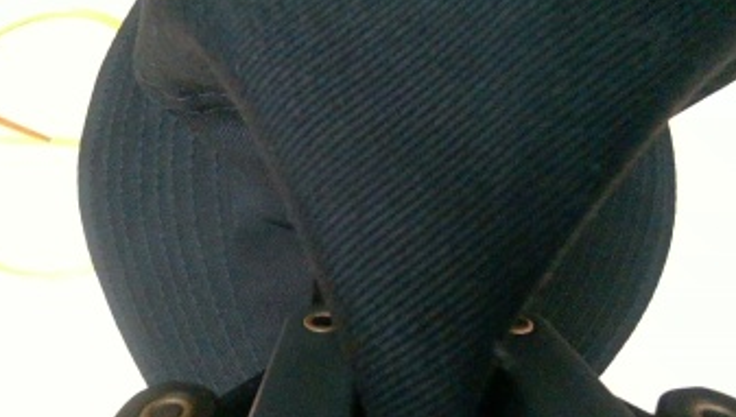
[request] Along the viewing direction, how far away is the spot at <57, 252> (millimetres)?
[reply] About 256 millimeters.
[request] When you look at this picture and think about how far things are from the camera, which would you say is nearer, the spot at <461, 256> or the spot at <95, 306>?
[reply] The spot at <461, 256>.
[request] Please determine whether the spot at <145, 411> is closer to the camera than the spot at <97, 7>. Yes or no?
[reply] Yes.
[request] Measure how far the spot at <145, 411> and the spot at <328, 376> are from each other. Measure in millimetres.
[reply] About 25 millimeters.
[request] Depth to the spot at <328, 376>, please. Measure in millimetres.
[reply] About 67 millimeters.
[request] From this vantage point, how far off is the spot at <667, 413> (millimetres)?
[reply] About 62 millimeters.
[request] distance from the spot at <667, 413> to the spot at <97, 7> (millimetres)?
[reply] About 327 millimeters.
